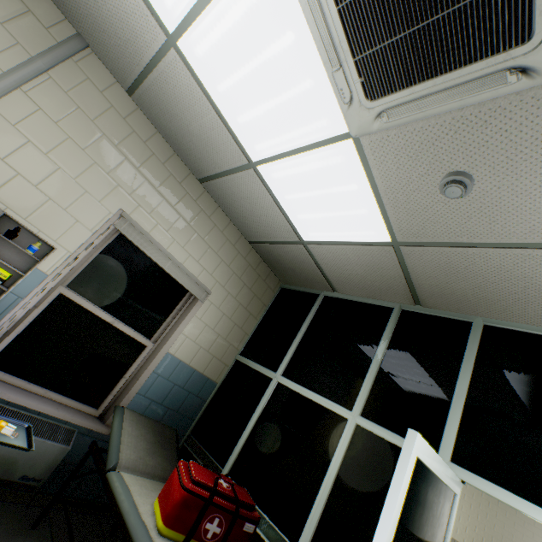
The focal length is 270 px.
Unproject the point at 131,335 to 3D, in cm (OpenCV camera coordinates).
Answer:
(-149, 69, 292)

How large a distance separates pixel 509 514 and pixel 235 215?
7.27 m

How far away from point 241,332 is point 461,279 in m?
2.65

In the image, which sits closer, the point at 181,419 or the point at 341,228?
the point at 341,228

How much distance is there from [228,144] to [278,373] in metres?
2.49

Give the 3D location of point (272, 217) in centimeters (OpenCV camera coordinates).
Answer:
(2, -58, 295)

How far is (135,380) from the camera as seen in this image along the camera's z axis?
2903mm

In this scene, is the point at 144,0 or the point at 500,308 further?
the point at 500,308

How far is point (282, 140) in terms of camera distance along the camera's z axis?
6.78 feet

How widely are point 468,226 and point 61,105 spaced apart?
3.29 m

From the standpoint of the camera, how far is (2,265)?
2123mm

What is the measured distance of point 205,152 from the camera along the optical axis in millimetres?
2673

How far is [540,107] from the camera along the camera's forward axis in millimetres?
1190

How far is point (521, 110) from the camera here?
4.04 ft

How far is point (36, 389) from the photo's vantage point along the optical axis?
2.42 metres

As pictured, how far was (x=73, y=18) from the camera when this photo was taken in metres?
2.20

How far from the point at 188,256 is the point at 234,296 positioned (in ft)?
2.82

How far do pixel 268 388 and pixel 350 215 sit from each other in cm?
213

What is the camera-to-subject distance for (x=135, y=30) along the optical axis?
78.0 inches

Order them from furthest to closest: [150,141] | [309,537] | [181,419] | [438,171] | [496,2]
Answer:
[181,419], [150,141], [309,537], [438,171], [496,2]

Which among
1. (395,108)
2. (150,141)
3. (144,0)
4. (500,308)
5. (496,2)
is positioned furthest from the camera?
(150,141)

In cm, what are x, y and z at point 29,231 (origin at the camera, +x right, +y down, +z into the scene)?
(-193, -32, 219)

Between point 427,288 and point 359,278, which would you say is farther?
point 359,278
